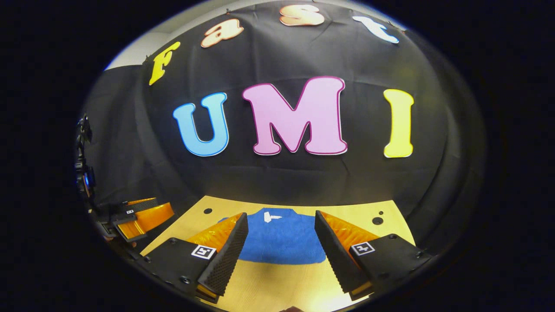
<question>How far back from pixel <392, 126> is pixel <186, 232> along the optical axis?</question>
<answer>4.0 inches</answer>
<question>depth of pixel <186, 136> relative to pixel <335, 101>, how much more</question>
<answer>7.0 inches</answer>
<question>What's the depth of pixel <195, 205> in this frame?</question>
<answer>29.0 inches</answer>
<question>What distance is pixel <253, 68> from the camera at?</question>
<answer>16.6 inches</answer>
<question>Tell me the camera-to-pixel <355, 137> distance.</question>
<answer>17.9 inches</answer>
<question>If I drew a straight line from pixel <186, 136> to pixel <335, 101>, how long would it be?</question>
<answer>27.7 inches</answer>
